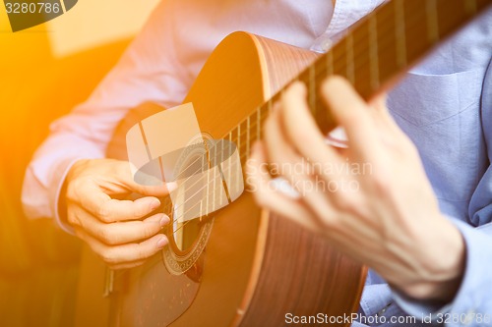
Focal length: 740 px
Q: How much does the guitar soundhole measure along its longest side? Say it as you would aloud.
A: one hundred twenty millimetres
